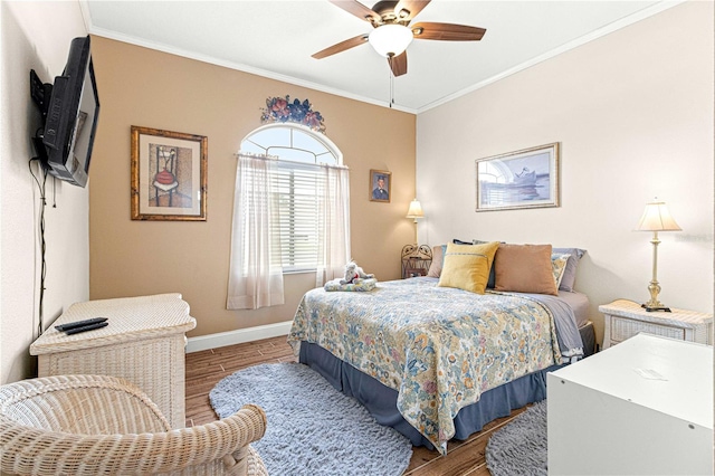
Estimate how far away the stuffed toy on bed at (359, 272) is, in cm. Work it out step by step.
Opposite edges: (340, 282), (373, 274)
Actual span ≈ 30.0 cm
Span in pixels = √((373 − 340)² + (282 − 274)²) = 34 px
Focal length ≈ 330 px
Depth = focal length × actual span / span in pixels = 330 × 30.0 / 34 = 291.2 cm
